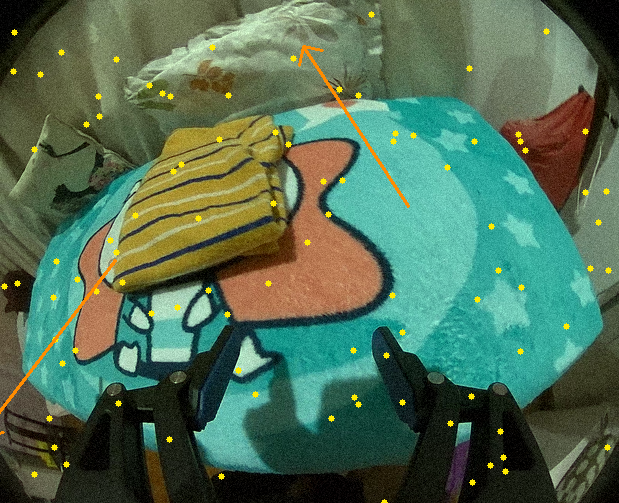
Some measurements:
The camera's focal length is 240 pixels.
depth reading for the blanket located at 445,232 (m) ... 0.193
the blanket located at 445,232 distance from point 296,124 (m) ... 0.289
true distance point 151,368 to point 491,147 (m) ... 0.528
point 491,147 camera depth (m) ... 0.247
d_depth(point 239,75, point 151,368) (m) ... 0.105
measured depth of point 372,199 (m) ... 0.229
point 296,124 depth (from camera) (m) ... 0.340
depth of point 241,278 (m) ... 0.216
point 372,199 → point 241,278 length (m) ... 0.151
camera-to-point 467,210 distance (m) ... 0.201
